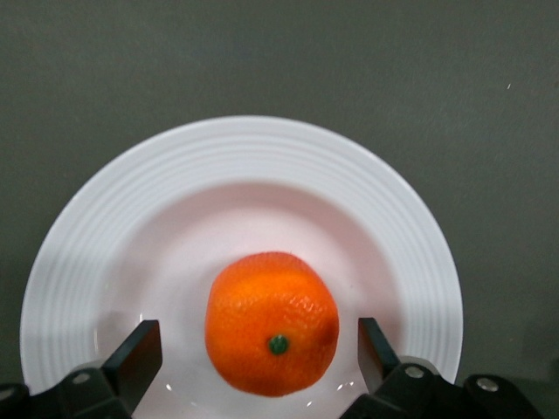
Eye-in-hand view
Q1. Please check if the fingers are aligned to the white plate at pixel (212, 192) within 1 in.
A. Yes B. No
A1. B

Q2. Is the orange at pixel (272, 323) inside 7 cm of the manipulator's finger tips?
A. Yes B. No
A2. A

